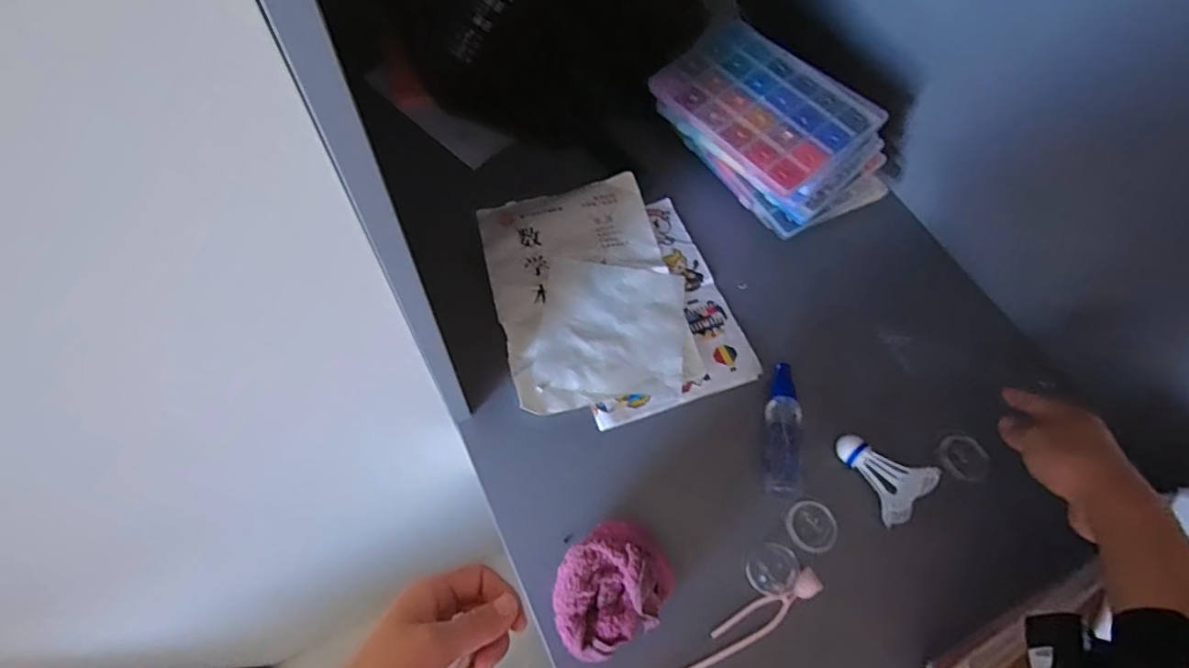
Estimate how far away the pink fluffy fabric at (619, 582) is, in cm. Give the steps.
Endpoints: (555, 626), (663, 553)
Real span ~ 9.7 cm
Span in the image = sqrt((663 - 555)**2 + (626 - 553)**2) = 130 px
Focal length ~ 580 px
Depth = focal length * real span / span in the image = 580 * 9.7 / 130 = 43.3 cm
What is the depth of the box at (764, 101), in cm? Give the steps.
Endpoints: (686, 51), (843, 161)
Real span ~ 18.5 cm
Span in the image = sqrt((843 - 686)**2 + (161 - 51)**2) = 192 px
Depth = focal length * real span / span in the image = 580 * 18.5 / 192 = 55.9 cm
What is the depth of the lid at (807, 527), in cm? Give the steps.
Endpoints: (811, 499), (812, 554)
Real span ~ 4.5 cm
Span in the image = sqrt((812 - 811)**2 + (554 - 499)**2) = 55 px
Depth = focal length * real span / span in the image = 580 * 4.5 / 55 = 47.5 cm
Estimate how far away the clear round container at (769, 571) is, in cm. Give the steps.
Endpoints: (744, 568), (801, 568)
Real span ~ 4.6 cm
Span in the image = 801 - 744 = 57 px
Depth = focal length * real span / span in the image = 580 * 4.6 / 57 = 46.8 cm
